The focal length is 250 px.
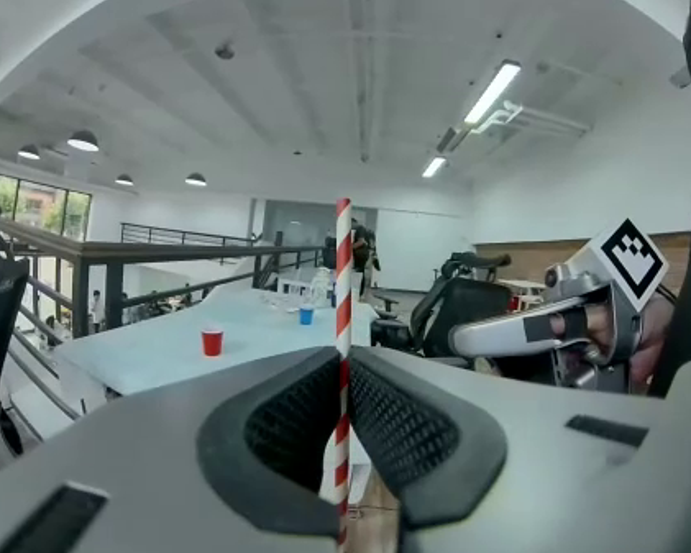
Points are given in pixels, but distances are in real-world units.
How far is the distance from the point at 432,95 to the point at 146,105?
5104 mm

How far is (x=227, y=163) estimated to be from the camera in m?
5.54

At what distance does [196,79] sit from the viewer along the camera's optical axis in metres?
2.73

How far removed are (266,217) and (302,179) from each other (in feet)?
4.36

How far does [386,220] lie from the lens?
5958 millimetres

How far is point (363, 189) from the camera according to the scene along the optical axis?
579.9 cm

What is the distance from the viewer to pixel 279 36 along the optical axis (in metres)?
2.07

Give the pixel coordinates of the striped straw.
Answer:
(343, 279)

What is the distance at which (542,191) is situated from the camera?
3521 millimetres

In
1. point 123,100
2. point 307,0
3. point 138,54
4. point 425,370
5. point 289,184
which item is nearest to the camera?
point 425,370

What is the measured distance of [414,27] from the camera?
5.864ft

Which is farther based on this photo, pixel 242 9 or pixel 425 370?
pixel 242 9

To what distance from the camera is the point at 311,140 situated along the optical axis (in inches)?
183.10

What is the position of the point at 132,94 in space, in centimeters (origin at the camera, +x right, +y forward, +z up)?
(-381.4, 275.4, 300.1)

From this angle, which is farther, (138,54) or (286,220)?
(286,220)

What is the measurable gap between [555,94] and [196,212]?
7750 millimetres

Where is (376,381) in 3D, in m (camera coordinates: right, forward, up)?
(0.012, 0.098, -0.042)

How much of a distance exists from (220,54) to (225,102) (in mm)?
1154
